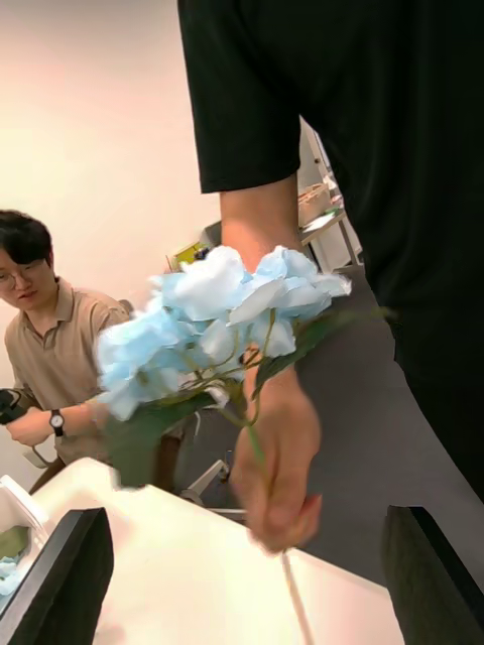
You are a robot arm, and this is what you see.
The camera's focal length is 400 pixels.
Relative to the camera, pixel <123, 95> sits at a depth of 2229 millimeters.
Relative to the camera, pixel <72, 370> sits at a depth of 1074 millimeters.
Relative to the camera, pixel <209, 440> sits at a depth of 2201 millimeters.
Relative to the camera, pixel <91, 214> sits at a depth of 2048 millimeters.
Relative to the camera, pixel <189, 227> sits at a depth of 2445 millimeters.
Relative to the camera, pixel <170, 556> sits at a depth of 570 millimeters.
